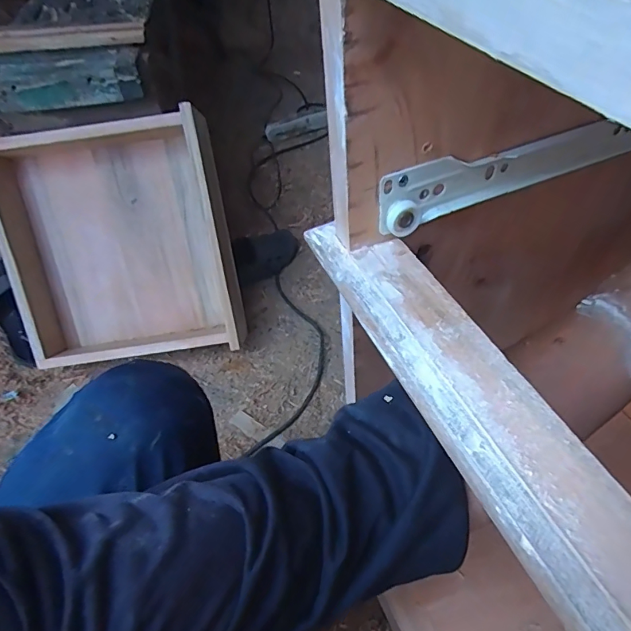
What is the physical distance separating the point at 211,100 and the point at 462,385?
172.3cm

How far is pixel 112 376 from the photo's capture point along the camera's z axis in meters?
0.377

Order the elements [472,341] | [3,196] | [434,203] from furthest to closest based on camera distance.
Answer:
[3,196]
[434,203]
[472,341]

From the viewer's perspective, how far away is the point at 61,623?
14.4cm

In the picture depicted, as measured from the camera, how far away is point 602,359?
0.240 metres

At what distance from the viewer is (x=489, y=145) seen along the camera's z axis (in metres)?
0.226

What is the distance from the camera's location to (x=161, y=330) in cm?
91.6

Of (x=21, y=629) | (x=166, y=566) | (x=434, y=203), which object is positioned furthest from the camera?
(x=434, y=203)

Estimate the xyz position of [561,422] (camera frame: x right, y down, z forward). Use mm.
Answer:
(94, 41, 166)

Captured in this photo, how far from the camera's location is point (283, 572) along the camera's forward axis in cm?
19.2

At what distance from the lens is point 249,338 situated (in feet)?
3.036

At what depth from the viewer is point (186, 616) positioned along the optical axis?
0.166 metres

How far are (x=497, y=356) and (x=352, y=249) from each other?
9.3cm

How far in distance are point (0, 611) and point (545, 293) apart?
14.38 inches

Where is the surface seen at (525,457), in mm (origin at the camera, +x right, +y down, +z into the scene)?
(77, 52, 158)

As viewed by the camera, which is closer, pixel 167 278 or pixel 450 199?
pixel 450 199

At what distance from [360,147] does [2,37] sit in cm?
87.6

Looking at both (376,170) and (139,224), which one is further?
(139,224)

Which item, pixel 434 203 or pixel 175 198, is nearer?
pixel 434 203

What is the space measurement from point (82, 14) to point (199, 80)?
2.282ft

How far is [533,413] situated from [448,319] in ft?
0.181

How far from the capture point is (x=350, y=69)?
0.175 m

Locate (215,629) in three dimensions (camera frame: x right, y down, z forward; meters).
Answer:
(-0.040, 0.128, 0.177)
